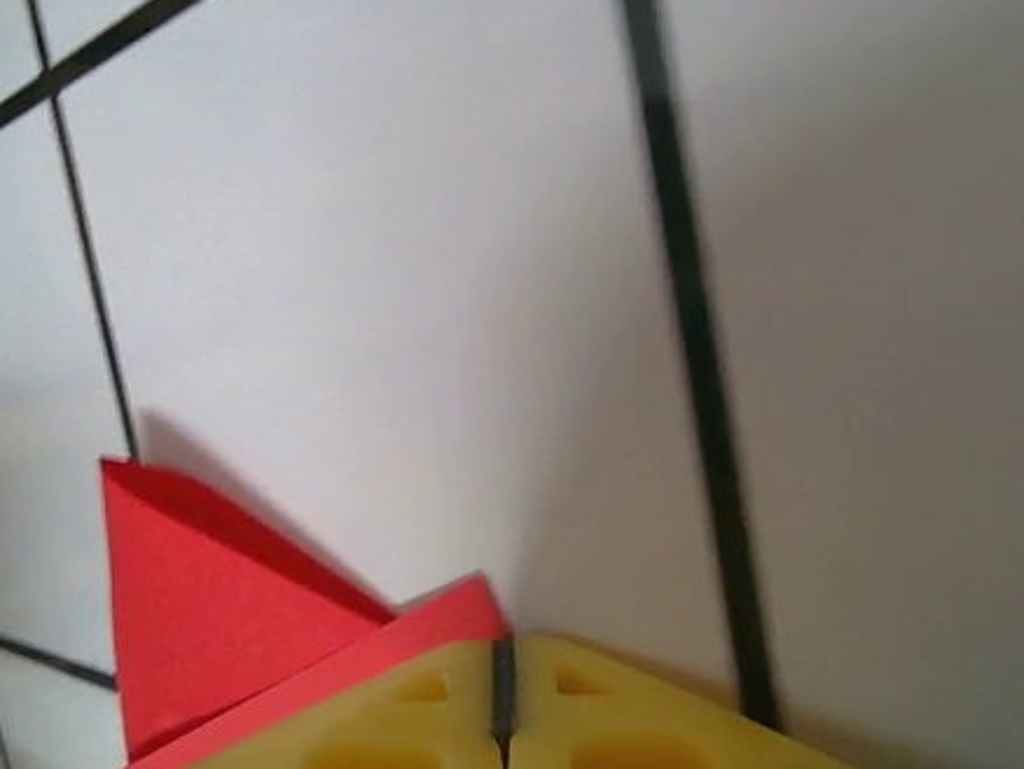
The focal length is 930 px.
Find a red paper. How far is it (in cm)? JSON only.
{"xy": [223, 608], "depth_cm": 12.1}
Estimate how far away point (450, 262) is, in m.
0.091
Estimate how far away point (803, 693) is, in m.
0.075
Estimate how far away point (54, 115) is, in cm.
13.8
